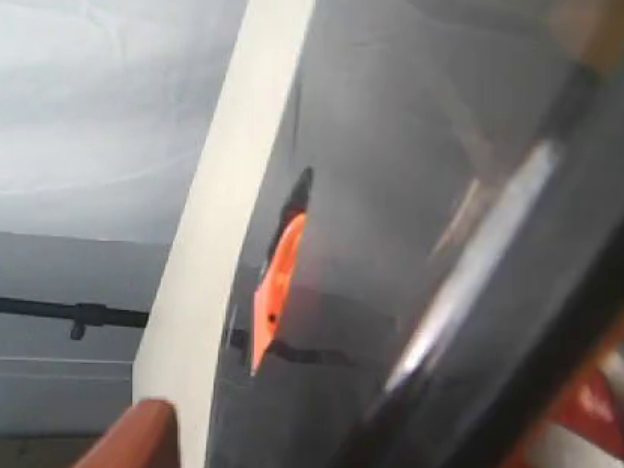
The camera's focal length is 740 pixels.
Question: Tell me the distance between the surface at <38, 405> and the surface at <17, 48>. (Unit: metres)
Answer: 1.237

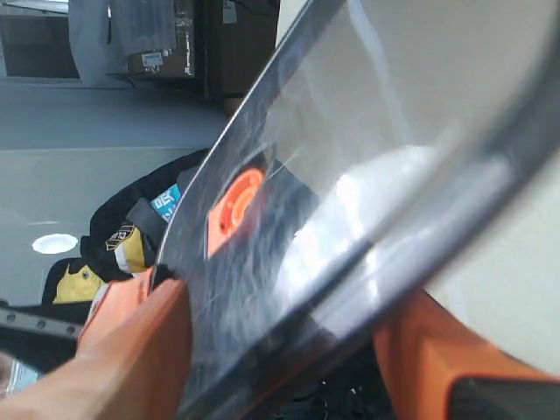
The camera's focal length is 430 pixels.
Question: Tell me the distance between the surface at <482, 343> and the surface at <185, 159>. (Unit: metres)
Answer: 1.152

